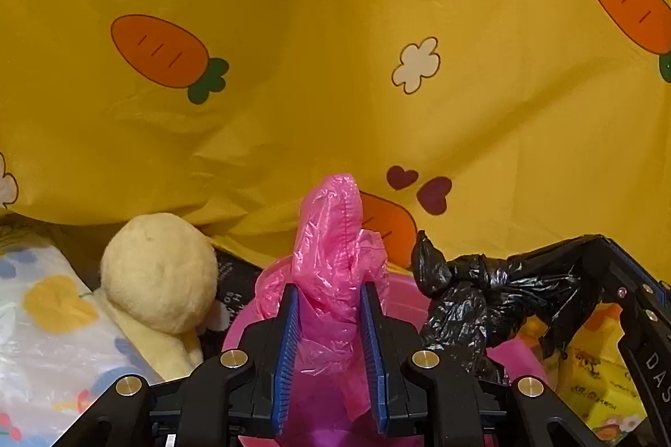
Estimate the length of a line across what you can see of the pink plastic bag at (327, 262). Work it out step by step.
Actual span ≈ 7.6 cm
Endpoints: (307, 373), (344, 174)
Apparent span = √((344 − 307)² + (373 − 174)²) = 202 px
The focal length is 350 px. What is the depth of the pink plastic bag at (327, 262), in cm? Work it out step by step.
Depth = focal length × actual span ÷ apparent span = 350 × 7.6 ÷ 202 = 13.2 cm
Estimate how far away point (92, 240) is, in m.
0.364
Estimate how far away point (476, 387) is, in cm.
7.0
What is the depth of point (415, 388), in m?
0.073
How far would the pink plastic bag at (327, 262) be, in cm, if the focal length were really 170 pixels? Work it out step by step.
Depth = focal length × actual span ÷ apparent span = 170 × 7.6 ÷ 202 = 6.4 cm
